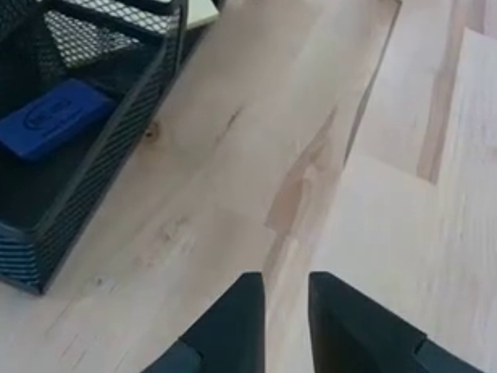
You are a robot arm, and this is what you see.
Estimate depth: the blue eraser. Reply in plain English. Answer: Somewhere near 21 cm.
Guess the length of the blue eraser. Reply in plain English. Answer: That's around 5 cm.
